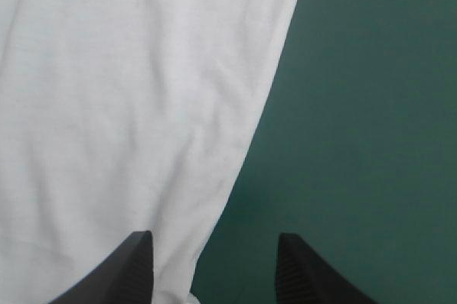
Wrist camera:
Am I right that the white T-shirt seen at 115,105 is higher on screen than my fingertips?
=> yes
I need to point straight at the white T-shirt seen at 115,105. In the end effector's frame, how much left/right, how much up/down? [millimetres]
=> left 58, up 25
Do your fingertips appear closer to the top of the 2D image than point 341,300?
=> yes
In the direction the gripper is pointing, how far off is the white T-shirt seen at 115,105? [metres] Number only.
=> 0.117
